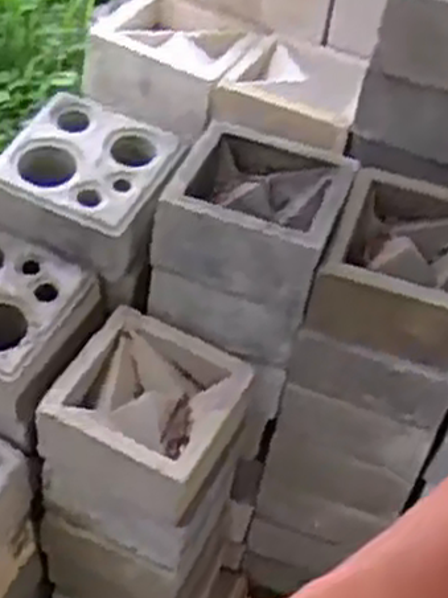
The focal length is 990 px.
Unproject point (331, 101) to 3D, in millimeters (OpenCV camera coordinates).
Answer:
(153, -284, 1507)

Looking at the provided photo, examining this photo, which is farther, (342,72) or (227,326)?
(342,72)

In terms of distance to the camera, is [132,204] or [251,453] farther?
[251,453]

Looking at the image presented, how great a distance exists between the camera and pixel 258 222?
1214mm

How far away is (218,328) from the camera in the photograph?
134.3cm

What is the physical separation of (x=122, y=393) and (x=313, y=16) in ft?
2.445

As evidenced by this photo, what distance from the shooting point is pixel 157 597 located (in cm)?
131.5

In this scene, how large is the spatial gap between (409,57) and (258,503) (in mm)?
667

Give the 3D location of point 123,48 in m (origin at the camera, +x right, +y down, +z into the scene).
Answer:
(-0.154, -0.376, 1.549)

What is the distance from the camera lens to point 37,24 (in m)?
2.507

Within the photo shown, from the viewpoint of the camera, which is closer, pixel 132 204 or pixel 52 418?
pixel 52 418

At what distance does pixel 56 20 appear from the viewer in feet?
9.017

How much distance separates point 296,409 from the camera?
53.14 inches

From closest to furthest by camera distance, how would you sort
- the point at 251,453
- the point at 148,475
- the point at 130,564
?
the point at 148,475
the point at 130,564
the point at 251,453

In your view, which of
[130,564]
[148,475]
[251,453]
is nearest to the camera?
[148,475]

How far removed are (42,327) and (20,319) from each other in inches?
1.52

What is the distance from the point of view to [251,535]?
1561 mm

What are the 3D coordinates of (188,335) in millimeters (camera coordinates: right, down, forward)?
(-47, 48, 1306)

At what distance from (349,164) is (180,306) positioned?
295 millimetres

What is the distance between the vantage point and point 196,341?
1.306m

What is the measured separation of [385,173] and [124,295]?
0.376m

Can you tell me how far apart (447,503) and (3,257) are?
2.863 feet

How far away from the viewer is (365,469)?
1.362 m
